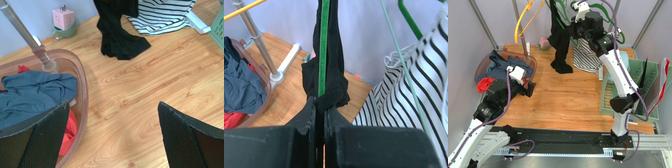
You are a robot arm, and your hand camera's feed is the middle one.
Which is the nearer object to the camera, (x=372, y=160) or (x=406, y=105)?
(x=372, y=160)

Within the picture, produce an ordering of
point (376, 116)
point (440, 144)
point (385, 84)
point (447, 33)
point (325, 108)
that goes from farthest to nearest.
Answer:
point (376, 116)
point (385, 84)
point (440, 144)
point (447, 33)
point (325, 108)

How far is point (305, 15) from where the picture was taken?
0.524 metres

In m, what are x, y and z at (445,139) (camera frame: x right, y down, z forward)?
(0.189, 0.095, 0.277)

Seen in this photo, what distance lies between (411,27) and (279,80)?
1.643ft

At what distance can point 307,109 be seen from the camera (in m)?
0.105

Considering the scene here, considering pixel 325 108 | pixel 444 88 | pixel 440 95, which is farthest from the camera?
pixel 440 95

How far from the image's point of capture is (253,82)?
535 millimetres

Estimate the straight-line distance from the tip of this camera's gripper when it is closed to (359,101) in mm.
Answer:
474

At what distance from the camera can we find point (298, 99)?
1.958ft

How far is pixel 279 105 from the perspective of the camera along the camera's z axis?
22.84 inches

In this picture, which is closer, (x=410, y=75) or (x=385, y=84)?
(x=410, y=75)

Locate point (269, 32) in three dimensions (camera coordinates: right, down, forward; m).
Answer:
(-0.340, -0.266, 0.734)

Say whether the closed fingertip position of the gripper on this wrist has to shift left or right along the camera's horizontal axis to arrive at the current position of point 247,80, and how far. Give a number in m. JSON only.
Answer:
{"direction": "left", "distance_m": 0.328}

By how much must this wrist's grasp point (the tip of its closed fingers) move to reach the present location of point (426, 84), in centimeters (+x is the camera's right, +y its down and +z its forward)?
(17.0, -1.6, 12.4)

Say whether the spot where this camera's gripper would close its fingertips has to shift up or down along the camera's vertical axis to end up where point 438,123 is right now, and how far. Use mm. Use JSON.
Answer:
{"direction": "down", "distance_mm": 53}

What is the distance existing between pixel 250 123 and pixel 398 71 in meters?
0.529

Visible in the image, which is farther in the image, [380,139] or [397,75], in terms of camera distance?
[397,75]

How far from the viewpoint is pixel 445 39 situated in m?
0.224

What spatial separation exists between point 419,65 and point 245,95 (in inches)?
21.59

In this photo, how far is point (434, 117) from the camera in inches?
11.25

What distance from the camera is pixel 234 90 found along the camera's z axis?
52.9 cm

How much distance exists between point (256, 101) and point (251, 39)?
0.407 meters

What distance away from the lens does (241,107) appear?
50.3 centimetres

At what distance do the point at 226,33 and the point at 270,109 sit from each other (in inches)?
17.07

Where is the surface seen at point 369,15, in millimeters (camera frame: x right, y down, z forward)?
(91, -185, 415)

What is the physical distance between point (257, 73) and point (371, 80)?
0.445 metres
